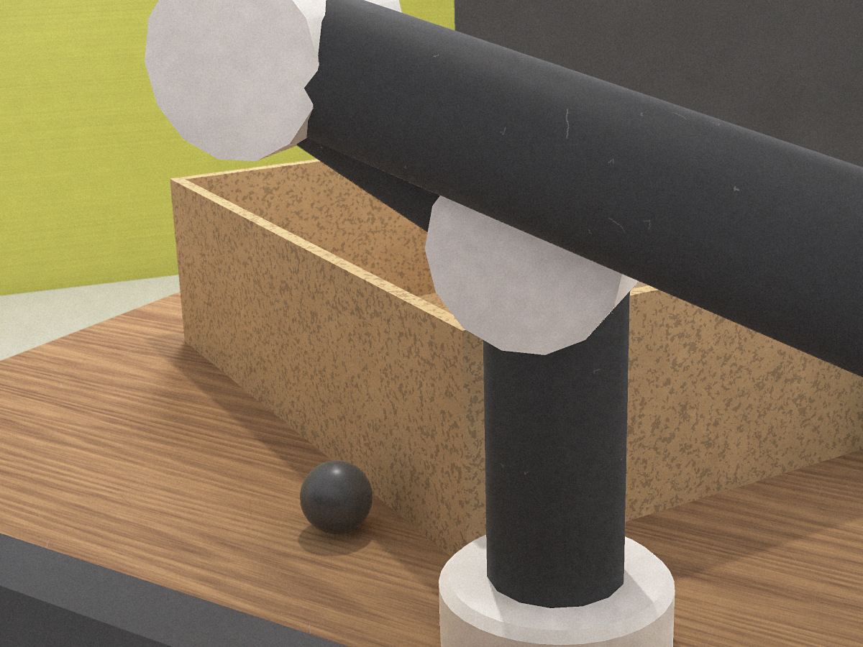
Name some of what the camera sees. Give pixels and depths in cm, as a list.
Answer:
- ball (336,497): 64.6 cm

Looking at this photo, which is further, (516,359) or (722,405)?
(722,405)

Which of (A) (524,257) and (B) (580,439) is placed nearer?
(A) (524,257)

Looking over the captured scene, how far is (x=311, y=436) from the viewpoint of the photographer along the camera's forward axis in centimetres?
77.3

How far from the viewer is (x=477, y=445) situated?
61.0 centimetres

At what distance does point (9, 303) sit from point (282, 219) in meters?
2.784

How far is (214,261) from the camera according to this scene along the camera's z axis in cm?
86.9

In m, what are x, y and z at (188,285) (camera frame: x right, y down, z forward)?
(-0.171, -0.027, 0.929)

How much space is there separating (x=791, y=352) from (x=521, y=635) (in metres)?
0.264

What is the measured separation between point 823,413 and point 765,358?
0.061 m

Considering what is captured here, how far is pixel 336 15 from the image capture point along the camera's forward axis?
48.6cm

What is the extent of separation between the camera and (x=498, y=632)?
514mm

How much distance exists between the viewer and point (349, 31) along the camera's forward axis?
477 mm

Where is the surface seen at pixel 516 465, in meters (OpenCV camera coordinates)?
(0.033, 0.055, 0.512)

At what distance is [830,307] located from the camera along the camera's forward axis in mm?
369

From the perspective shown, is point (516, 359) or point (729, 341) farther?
point (729, 341)

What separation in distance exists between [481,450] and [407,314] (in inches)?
2.97

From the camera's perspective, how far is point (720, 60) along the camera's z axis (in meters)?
1.265
